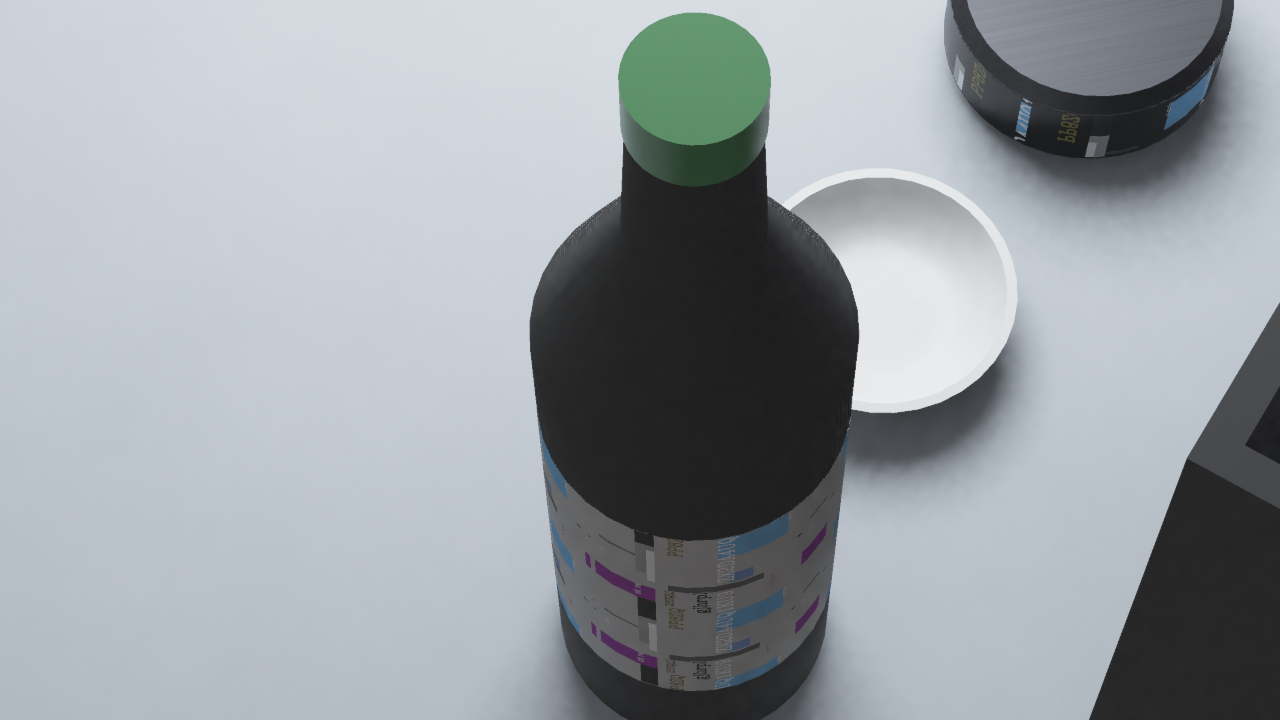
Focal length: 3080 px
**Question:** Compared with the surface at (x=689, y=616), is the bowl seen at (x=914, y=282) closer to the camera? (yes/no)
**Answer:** No

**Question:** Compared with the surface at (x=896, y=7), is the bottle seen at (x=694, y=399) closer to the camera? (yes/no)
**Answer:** Yes

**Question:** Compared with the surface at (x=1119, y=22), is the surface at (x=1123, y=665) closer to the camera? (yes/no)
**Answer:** Yes

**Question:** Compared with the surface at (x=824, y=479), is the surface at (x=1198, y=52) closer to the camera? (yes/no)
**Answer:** No

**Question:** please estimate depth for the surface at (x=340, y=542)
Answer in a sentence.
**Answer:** The camera depth at the surface at (x=340, y=542) is 88.7cm.

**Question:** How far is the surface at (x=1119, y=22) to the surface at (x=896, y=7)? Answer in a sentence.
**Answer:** The direct distance between the surface at (x=1119, y=22) and the surface at (x=896, y=7) works out to 7.7cm.

